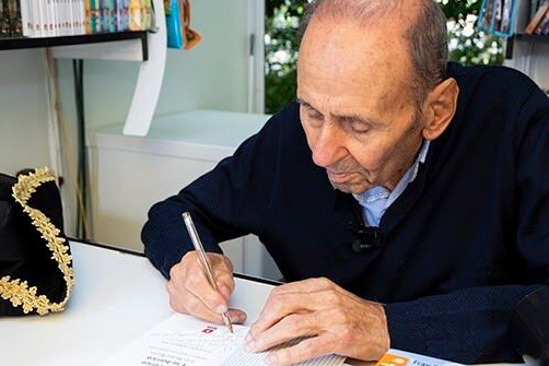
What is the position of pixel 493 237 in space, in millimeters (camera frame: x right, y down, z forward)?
(377, 95, 1213)

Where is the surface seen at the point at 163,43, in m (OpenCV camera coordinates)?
(-0.31, -0.39, 1.98)

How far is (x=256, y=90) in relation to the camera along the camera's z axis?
3.31 m

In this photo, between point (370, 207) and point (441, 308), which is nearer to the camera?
point (441, 308)

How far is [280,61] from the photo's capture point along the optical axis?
3.31 m

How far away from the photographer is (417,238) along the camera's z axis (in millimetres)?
1233

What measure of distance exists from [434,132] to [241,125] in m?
1.35

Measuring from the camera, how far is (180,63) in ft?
9.12

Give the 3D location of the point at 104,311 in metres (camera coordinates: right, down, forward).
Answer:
(-0.27, 0.21, 1.11)

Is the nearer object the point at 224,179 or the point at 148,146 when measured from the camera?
the point at 224,179

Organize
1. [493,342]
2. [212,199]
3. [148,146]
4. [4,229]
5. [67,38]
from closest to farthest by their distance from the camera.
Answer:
[493,342] → [4,229] → [212,199] → [67,38] → [148,146]

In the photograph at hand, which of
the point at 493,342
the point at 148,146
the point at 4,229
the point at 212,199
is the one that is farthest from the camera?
the point at 148,146

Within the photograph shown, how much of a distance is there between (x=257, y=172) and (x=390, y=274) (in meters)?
0.34

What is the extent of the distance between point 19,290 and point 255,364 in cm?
41

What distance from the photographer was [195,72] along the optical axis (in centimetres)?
288

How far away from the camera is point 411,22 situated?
1035mm

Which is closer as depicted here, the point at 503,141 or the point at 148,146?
the point at 503,141

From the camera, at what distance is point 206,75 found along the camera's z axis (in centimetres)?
296

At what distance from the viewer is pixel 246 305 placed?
44.7 inches

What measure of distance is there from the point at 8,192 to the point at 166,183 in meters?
0.94

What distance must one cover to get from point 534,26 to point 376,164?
1.56 metres

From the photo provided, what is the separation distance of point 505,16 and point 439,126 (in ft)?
4.35

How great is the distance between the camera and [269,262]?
7.02 feet
